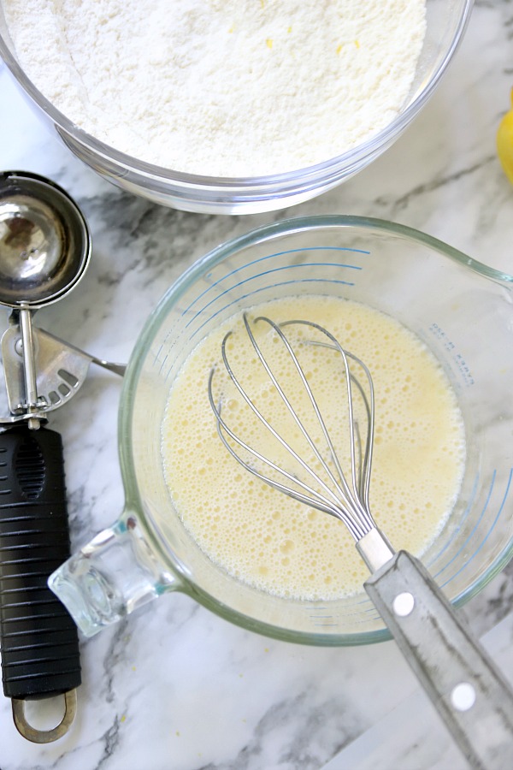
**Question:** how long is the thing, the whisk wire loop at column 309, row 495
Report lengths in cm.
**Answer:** 10.2 cm

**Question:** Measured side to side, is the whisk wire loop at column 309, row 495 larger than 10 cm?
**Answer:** No

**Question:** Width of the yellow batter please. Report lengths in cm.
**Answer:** 12.7 cm

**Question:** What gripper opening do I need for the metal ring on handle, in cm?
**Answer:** 2.6 cm

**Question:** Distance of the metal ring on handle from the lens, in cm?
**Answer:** 46.9 cm

